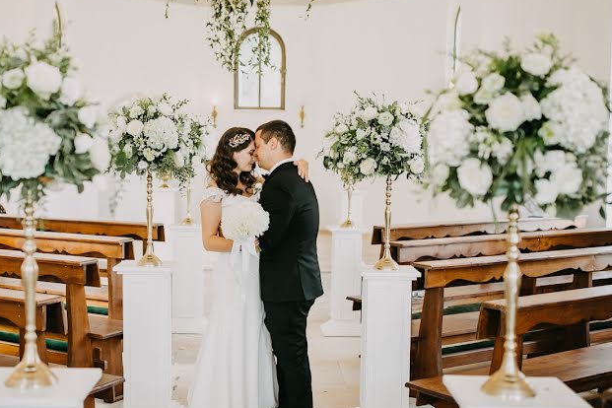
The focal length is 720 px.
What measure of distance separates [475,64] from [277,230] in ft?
5.26

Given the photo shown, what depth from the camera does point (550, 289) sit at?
558cm

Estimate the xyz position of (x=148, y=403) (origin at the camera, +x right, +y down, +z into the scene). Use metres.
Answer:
(-0.93, 1.18, 4.19)

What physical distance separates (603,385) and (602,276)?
1989mm

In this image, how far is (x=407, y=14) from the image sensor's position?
1235 cm

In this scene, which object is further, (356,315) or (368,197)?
(368,197)

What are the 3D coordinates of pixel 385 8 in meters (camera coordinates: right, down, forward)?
(1.39, -3.43, 12.59)

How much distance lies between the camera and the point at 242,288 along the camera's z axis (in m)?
3.85

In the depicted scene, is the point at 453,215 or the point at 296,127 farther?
the point at 296,127

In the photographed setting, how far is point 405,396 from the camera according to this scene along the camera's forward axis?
13.7ft

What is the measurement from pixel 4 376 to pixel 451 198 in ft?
5.43

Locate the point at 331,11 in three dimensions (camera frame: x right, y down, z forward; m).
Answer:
(0.47, -3.54, 13.11)

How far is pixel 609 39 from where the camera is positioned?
28.1 ft

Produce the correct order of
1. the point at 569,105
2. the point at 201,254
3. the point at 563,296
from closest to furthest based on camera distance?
the point at 569,105
the point at 563,296
the point at 201,254

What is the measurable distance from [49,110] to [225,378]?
6.62 ft

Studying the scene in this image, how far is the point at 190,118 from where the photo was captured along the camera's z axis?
190 inches

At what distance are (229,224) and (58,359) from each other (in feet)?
5.04

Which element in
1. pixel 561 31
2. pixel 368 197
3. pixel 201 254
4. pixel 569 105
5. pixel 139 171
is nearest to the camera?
pixel 569 105

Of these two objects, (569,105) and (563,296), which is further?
(563,296)

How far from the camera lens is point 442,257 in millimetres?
5305

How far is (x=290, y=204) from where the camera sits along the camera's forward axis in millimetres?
3689

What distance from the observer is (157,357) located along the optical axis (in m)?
4.16

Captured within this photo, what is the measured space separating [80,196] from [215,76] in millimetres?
3751
